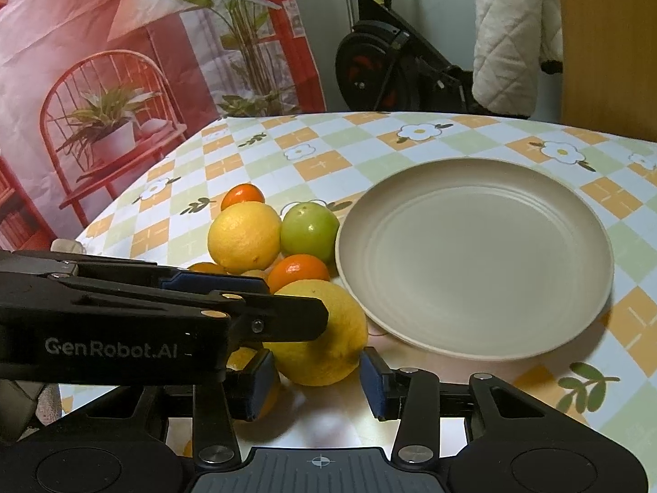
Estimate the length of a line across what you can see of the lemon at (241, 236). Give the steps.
Actual span ≈ 5.5 cm
Endpoints: (207, 235), (279, 239)
Span in pixels = √((279 − 207)² + (239 − 235)²) = 72 px
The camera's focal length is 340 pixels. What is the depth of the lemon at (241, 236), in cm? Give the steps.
Depth = focal length × actual span ÷ span in pixels = 340 × 5.5 ÷ 72 = 26.0 cm
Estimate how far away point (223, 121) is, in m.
0.62
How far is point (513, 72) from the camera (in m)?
0.55
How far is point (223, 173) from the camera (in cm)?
42.9
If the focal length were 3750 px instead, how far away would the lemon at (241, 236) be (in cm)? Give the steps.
Depth = focal length × actual span ÷ span in pixels = 3750 × 5.5 ÷ 72 = 286.5 cm
